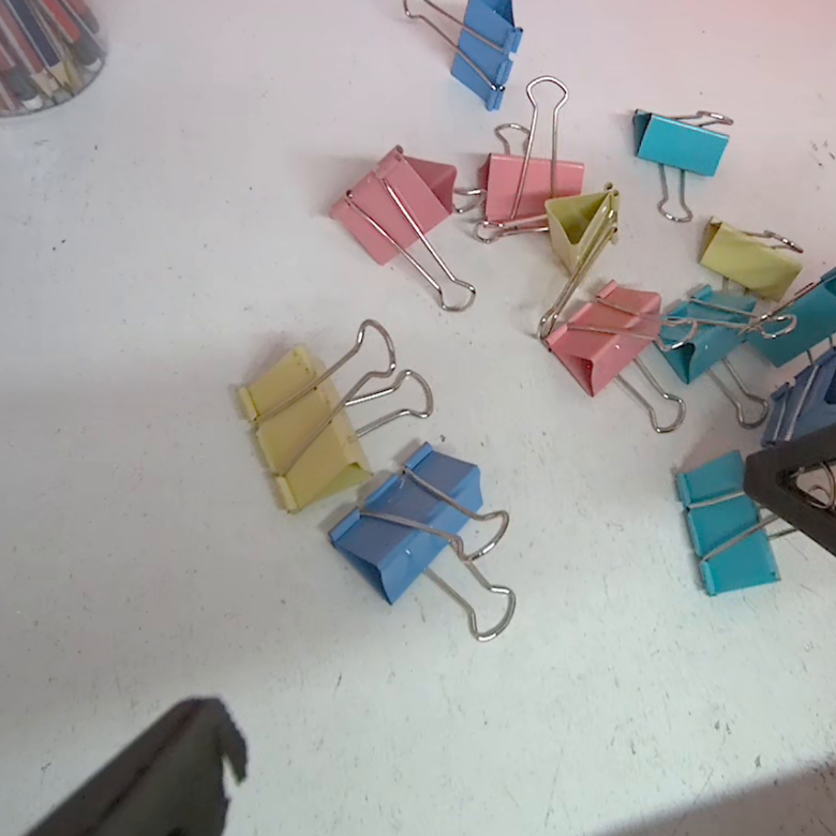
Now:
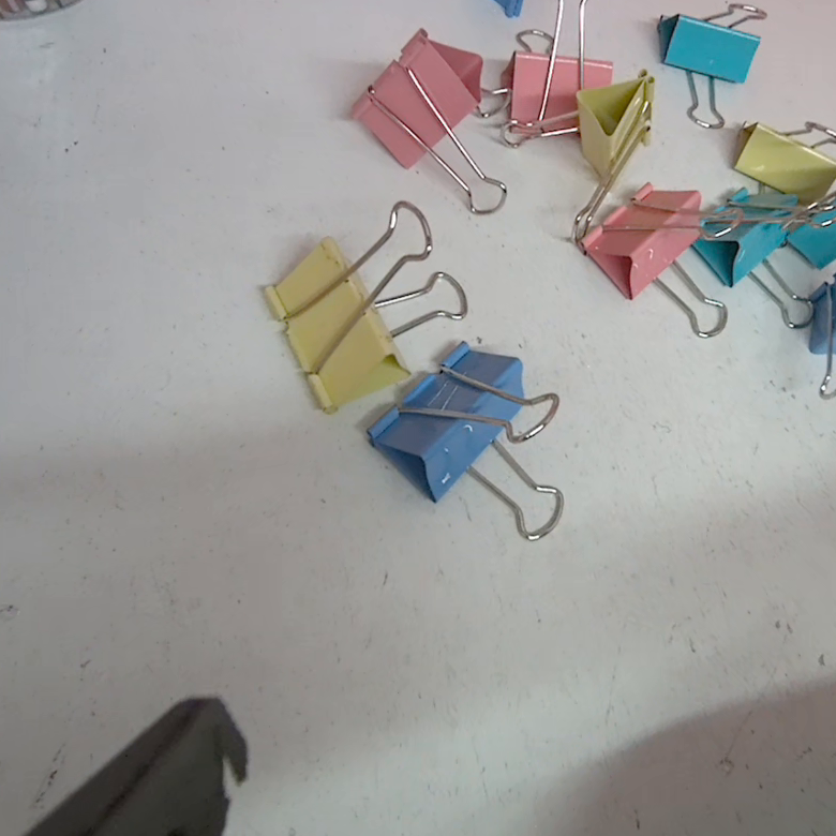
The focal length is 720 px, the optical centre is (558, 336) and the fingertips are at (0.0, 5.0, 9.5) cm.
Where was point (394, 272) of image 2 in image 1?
[360, 384]
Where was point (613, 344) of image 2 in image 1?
[572, 441]
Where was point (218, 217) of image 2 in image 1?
[196, 316]
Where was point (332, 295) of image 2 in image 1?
[302, 402]
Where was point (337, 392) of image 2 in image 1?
[301, 494]
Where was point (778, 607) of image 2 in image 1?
[719, 707]
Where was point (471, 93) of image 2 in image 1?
[442, 203]
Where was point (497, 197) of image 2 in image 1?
[467, 297]
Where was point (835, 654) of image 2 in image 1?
[771, 755]
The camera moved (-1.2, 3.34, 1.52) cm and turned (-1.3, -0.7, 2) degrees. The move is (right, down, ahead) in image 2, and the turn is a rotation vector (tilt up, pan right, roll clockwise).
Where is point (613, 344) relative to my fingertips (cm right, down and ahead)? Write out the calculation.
Same point in image 1: (572, 441)
Lens distortion: small, but non-square pixels can throw off triangulation
Depth by eye ≈ 30.8 cm
Right of the camera = (x - centre x) × depth / focal length = (613 - 558) × 30.8 / 720 = 2.4 cm
Down from the camera = (y - centre y) × depth / focal length = (344 - 336) × 30.8 / 720 = 0.3 cm
Offset = (right, down, depth) - fingertips = (2.4, 0.3, 30.8) - (0.0, 5.0, 9.5) = (2.4, -4.7, 21.3) cm
Would the fingertips close on that exact spot? no
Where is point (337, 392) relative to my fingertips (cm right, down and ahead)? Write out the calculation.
Same point in image 1: (301, 494)
Lens distortion: small, but non-square pixels can throw off triangulation
Depth by eye ≈ 25.3 cm
Right of the camera = (x - centre x) × depth / focal length = (337 - 558) × 25.3 / 720 = -7.8 cm
Down from the camera = (y - centre y) × depth / focal length = (392 - 336) × 25.3 / 720 = 2.0 cm
Offset = (right, down, depth) - fingertips = (-7.8, 2.0, 25.3) - (0.0, 5.0, 9.5) = (-7.8, -3.0, 15.8) cm
Would the fingertips close on that exact spot? no
